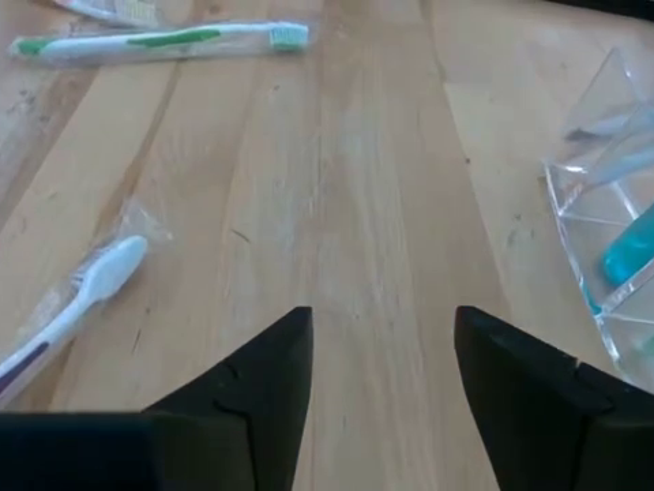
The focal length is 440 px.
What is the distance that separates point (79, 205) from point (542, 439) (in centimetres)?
21.4

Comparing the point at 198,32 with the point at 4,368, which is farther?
the point at 198,32

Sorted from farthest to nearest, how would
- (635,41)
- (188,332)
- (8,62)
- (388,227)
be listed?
(635,41)
(8,62)
(388,227)
(188,332)

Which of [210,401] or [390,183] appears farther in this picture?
[390,183]

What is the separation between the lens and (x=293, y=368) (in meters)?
0.080

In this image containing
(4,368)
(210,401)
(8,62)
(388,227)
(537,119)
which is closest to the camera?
(210,401)

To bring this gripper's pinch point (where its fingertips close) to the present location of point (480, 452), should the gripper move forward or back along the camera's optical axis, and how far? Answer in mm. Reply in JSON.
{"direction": "forward", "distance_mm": 56}

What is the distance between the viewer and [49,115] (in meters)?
0.246

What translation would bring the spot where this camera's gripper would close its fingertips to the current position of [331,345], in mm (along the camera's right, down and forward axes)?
(-12, 23, 76)

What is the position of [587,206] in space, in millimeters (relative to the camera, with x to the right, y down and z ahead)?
(161, -24, 265)

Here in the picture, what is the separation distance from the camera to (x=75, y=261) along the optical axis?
192 millimetres

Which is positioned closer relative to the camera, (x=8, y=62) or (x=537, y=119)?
(x=8, y=62)

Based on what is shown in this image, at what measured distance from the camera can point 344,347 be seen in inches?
7.26

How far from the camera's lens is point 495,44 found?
39.1cm

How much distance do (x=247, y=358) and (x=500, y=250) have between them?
19.1cm

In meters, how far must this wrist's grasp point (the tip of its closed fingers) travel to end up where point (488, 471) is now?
0.095

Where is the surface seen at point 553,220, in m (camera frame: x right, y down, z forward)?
(0.134, -0.015, 0.254)

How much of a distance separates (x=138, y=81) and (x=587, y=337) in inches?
11.53

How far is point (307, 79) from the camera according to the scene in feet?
1.009

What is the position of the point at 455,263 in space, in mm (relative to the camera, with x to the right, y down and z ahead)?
(66, 9, 222)

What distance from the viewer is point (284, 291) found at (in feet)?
0.648

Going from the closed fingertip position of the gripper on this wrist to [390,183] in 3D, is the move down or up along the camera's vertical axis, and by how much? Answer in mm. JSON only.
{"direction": "up", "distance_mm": 55}

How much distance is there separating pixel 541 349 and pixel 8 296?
0.193 m

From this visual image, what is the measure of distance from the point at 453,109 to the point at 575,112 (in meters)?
0.100

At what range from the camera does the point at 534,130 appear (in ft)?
1.024

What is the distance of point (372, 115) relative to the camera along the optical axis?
293 millimetres

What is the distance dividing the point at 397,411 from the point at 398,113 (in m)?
0.201
